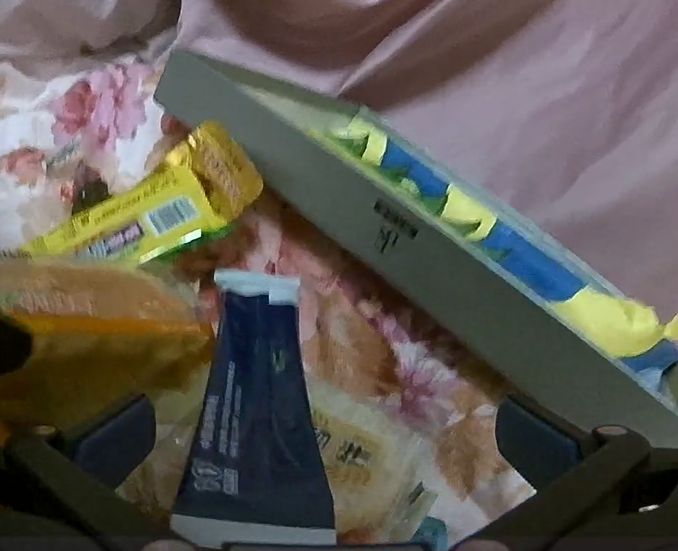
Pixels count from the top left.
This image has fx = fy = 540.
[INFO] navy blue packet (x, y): 255,404
